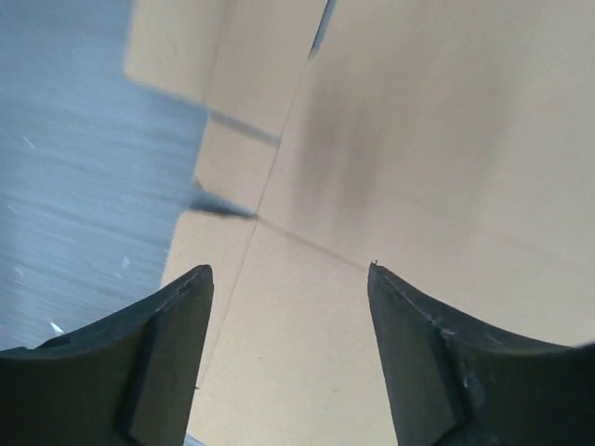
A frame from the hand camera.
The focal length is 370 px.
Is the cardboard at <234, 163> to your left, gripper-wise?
Yes.

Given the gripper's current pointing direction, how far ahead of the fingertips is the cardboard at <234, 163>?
131 millimetres.

